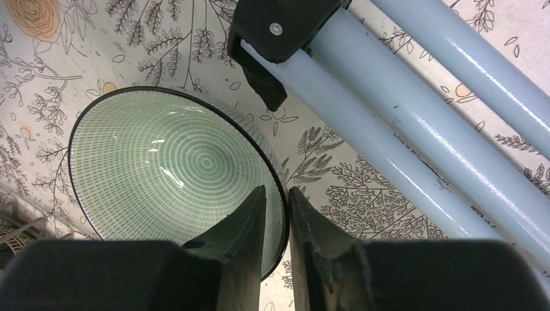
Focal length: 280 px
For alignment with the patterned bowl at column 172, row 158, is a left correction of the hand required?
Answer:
Yes
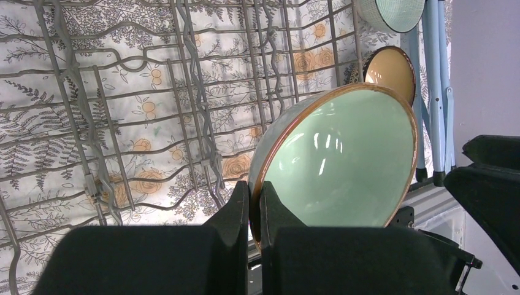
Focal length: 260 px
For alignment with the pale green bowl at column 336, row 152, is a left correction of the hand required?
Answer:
No
